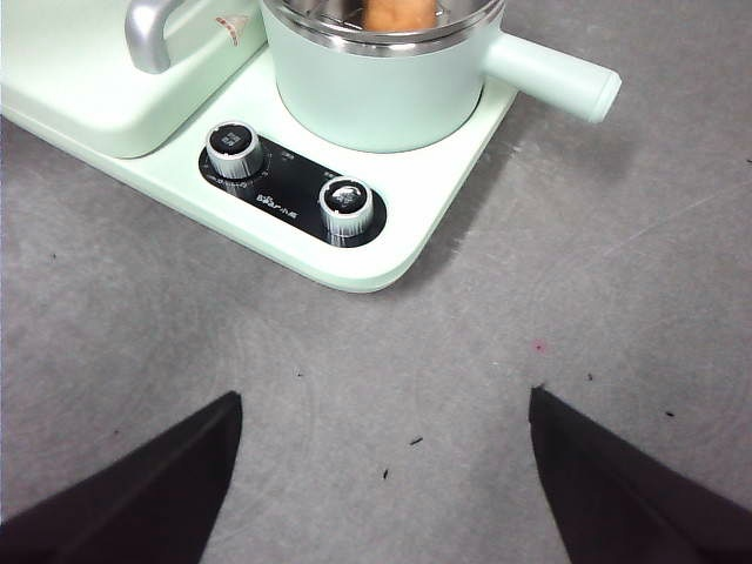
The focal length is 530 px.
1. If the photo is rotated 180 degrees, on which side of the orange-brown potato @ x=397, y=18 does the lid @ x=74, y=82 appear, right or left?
right
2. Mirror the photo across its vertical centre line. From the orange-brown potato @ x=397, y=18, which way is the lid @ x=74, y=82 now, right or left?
right
